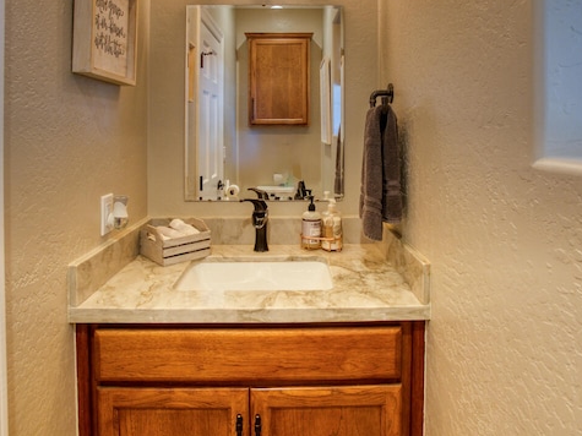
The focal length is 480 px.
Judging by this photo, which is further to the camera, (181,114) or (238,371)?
(181,114)

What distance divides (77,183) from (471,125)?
985 millimetres

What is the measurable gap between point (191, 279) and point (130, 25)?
0.85m

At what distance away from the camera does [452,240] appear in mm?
1070

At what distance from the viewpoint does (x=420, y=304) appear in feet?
4.20

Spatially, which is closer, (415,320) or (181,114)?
(415,320)

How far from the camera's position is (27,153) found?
3.47 ft

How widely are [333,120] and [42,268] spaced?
1191 mm

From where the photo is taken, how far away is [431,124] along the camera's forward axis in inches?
47.3

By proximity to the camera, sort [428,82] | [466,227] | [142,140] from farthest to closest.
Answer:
[142,140] > [428,82] > [466,227]

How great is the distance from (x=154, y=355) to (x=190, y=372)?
104 mm

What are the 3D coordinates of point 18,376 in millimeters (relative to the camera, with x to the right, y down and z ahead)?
(-570, 333, 1059)

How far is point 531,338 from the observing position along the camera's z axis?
0.71 metres

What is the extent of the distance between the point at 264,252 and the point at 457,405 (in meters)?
0.95

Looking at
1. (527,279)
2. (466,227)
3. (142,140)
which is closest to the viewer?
(527,279)

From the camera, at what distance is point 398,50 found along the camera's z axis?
1537mm

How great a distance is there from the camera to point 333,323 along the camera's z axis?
1.30 metres

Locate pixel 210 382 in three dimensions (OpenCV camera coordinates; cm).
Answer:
(-21, 44, 131)

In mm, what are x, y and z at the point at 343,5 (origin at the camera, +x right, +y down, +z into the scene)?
(210, -845, 1901)

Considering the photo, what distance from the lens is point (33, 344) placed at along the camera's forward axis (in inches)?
43.8

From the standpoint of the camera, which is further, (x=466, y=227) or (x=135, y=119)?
(x=135, y=119)

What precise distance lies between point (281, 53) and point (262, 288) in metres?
0.91

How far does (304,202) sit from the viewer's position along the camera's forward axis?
1.97m
